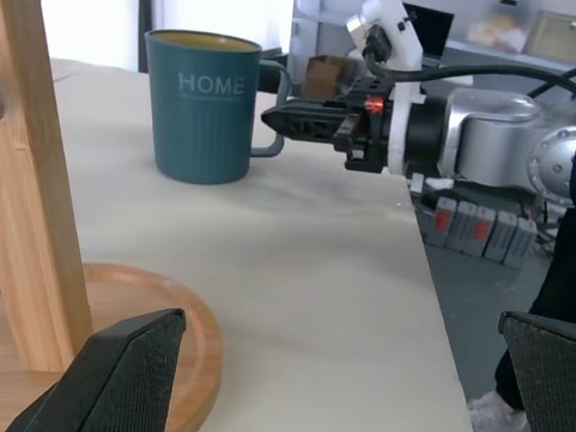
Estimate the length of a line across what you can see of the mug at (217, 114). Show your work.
Actual span ≈ 11.8 cm
Edge pixels: (217, 35), (217, 182)
Apparent span = 182 - 35 = 147 px
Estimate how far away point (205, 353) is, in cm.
20.5
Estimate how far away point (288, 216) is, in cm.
35.6
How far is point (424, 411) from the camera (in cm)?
21.9
